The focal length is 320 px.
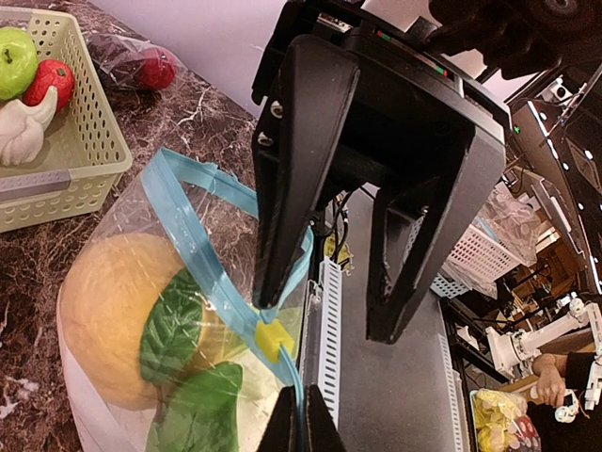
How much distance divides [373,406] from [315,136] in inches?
17.00

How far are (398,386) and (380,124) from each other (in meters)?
0.470

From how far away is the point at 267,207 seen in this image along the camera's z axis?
112 mm

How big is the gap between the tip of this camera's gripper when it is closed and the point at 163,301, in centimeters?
5.6

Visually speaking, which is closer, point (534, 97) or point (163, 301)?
point (163, 301)

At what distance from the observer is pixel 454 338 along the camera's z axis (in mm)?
673

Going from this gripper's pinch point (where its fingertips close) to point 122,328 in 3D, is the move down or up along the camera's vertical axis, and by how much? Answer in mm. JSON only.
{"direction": "up", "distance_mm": 20}

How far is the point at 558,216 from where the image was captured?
47.9 cm

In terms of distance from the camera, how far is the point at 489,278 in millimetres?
685

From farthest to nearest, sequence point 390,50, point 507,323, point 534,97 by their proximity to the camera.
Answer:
point 507,323 → point 534,97 → point 390,50

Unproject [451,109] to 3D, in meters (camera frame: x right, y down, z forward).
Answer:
(0.052, -0.039, 0.094)

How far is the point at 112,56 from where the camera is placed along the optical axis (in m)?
0.342

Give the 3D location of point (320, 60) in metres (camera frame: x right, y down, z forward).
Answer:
(0.008, -0.047, 0.083)

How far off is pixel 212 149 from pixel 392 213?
41.2cm

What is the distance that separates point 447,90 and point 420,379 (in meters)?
0.556

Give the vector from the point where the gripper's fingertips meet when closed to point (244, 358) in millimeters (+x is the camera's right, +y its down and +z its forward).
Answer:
(-20, -8, 14)

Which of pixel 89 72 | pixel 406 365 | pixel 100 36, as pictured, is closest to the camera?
pixel 89 72

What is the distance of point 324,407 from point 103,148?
1.005 ft

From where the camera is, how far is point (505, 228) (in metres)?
0.638

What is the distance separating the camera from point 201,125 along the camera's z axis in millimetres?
508

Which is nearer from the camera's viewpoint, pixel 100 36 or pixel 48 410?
pixel 48 410

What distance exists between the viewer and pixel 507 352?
0.763 m

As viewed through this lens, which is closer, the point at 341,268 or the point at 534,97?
the point at 341,268

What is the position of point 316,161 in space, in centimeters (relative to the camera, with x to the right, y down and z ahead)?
(0.6, -1.8, 8.5)

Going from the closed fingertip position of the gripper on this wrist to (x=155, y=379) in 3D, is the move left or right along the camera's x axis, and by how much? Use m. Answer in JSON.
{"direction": "left", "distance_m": 0.050}

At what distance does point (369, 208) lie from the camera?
782 mm

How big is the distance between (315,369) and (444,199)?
33.3cm
